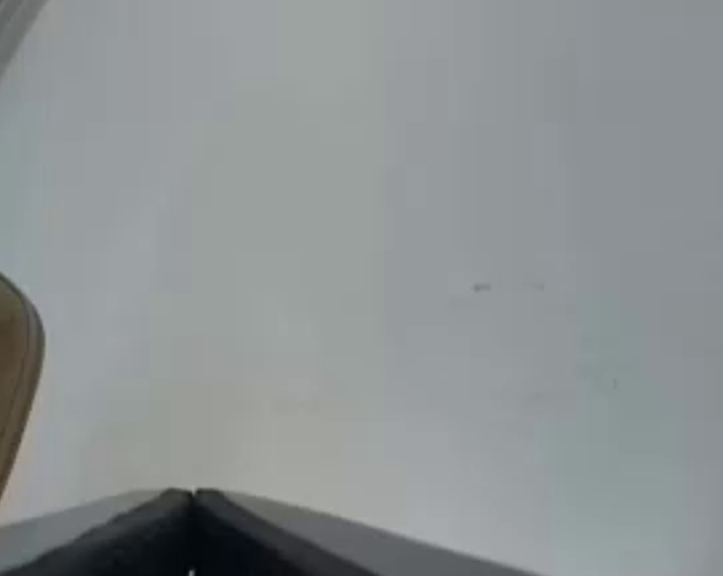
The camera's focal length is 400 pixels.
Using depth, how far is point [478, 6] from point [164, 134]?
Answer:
about 456 millimeters
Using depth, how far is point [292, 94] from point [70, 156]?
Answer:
about 442 millimeters
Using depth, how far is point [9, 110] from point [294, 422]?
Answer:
about 960 millimeters
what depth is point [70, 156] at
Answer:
about 579 millimeters
